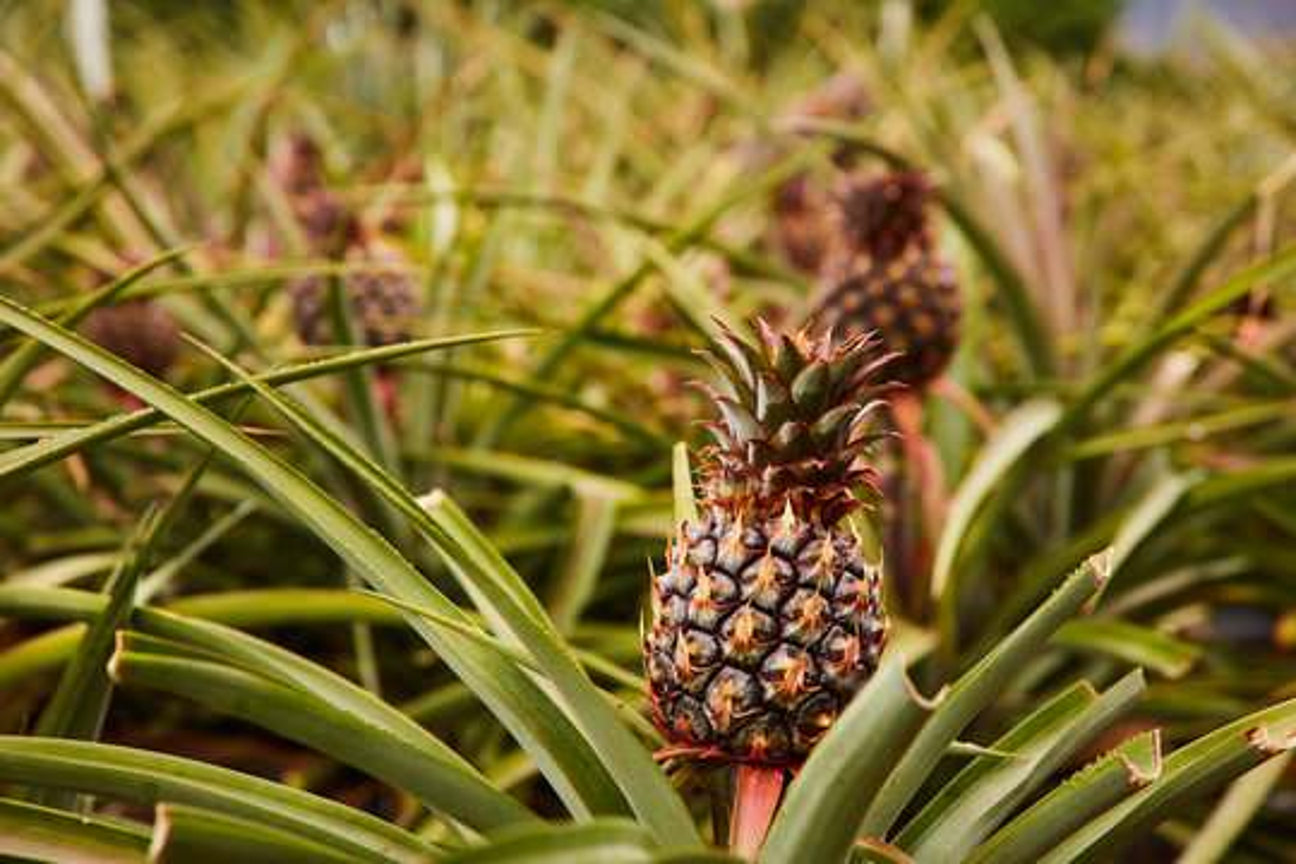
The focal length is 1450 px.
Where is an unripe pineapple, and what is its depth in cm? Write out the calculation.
Position in the image: (774, 558)
Edge pixels: (740, 759), (807, 337)
Apparent span = sqrt((807 - 740)^2 + (759 - 337)^2) = 427 px
Actual span ≈ 19.5 cm
Distance from the camera = focal length * actual span / apparent span = 1450 * 19.5 / 427 = 66.2 cm
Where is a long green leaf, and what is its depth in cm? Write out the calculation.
Position in the image: (519, 625)
Edge pixels: (236, 370), (697, 836)
Apparent span = sqrt((697 - 236)^2 + (836 - 370)^2) = 655 px
Actual span ≈ 28.4 cm
Distance from the camera = focal length * actual span / apparent span = 1450 * 28.4 / 655 = 62.9 cm
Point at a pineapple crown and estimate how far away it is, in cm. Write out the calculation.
Position in the image: (790, 421)
Edge pixels: (783, 507), (800, 330)
Apparent span = sqrt((800 - 783)^2 + (507 - 330)^2) = 178 px
Actual span ≈ 8.2 cm
Distance from the camera = focal length * actual span / apparent span = 1450 * 8.2 / 178 = 66.8 cm
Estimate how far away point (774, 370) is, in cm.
65.7
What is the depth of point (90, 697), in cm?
71.8
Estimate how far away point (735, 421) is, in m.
0.673
